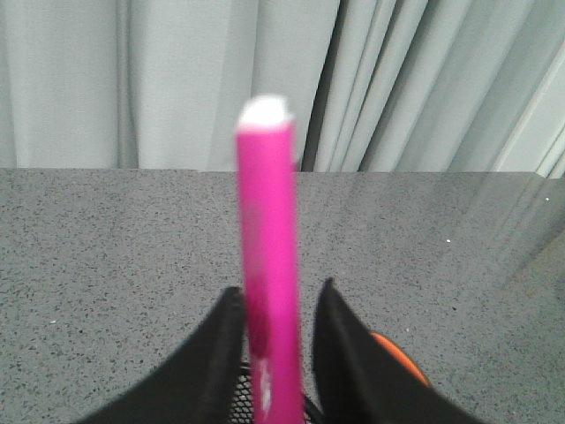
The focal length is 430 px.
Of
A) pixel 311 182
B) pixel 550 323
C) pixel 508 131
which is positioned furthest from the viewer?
pixel 508 131

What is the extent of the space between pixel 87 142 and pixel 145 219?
104 mm

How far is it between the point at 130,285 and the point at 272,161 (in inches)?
10.83

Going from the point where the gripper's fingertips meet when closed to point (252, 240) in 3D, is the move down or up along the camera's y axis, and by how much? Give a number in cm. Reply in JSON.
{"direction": "up", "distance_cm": 2.2}

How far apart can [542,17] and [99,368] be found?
715 millimetres

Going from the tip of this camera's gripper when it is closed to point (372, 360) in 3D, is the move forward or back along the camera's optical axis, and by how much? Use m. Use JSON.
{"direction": "back", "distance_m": 0.037}

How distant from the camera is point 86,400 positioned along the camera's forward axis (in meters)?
0.252

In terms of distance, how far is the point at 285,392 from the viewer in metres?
0.104

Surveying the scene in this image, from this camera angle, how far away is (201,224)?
41.8 centimetres

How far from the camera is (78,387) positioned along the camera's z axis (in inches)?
10.13

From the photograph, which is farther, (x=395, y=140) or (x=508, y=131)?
(x=508, y=131)

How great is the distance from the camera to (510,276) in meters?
0.497

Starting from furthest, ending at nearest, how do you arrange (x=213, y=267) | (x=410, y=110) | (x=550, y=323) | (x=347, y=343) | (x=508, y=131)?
1. (x=508, y=131)
2. (x=410, y=110)
3. (x=550, y=323)
4. (x=213, y=267)
5. (x=347, y=343)

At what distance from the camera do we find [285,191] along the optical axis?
9.6cm

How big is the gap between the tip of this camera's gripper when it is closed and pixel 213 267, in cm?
26.6

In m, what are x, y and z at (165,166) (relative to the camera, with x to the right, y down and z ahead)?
(-0.131, -0.031, 0.487)

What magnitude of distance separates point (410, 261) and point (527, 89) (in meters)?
0.429

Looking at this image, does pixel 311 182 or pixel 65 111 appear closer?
pixel 65 111

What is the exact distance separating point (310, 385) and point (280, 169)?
0.159 ft

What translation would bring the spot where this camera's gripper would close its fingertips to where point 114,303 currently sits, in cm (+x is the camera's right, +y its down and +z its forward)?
(-12.1, 4.5, 19.8)

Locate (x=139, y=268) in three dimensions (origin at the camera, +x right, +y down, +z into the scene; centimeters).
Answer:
(-11.5, 5.9, 34.9)

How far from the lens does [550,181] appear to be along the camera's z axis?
81.9 cm

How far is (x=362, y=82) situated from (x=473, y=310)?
30.4 cm

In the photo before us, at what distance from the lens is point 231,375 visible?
7.2 centimetres

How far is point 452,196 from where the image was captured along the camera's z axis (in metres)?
0.643

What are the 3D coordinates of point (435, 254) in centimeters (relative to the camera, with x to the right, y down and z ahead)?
(17.1, 6.8, 49.1)

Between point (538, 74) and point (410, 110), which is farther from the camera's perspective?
point (538, 74)
